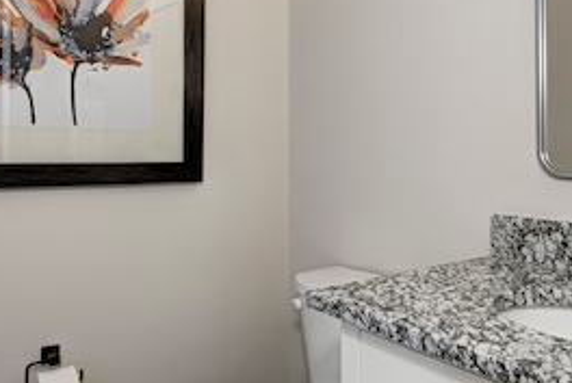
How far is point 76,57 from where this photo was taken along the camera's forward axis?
1746 mm

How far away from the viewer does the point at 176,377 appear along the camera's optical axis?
80.2 inches

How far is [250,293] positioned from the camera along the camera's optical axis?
7.16 feet

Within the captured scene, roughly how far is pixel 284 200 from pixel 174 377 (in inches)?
29.2

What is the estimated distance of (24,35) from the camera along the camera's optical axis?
167 cm

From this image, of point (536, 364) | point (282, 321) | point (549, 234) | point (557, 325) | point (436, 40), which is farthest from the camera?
point (282, 321)

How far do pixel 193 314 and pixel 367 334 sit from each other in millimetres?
1090

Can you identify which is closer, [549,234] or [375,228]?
[549,234]

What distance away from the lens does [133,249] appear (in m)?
1.92

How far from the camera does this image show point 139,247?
1931 mm

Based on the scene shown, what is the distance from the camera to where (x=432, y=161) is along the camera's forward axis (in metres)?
1.63

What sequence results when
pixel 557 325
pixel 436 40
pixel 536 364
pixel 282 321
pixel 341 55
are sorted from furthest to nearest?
pixel 282 321
pixel 341 55
pixel 436 40
pixel 557 325
pixel 536 364

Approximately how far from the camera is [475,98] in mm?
1486

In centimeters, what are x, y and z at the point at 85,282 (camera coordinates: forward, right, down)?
(184, -61, 27)

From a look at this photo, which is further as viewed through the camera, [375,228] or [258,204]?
[258,204]

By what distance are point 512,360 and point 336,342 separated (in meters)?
0.96

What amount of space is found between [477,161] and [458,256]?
0.89 ft

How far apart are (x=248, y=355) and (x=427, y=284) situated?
3.80 feet

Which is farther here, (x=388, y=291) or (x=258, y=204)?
(x=258, y=204)

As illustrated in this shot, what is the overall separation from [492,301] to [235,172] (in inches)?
48.1

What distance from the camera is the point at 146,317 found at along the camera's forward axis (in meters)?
1.96

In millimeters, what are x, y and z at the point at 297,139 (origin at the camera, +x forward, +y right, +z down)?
(2183, 52, -204)

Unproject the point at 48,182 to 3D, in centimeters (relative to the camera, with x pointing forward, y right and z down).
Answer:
(173, -69, -3)
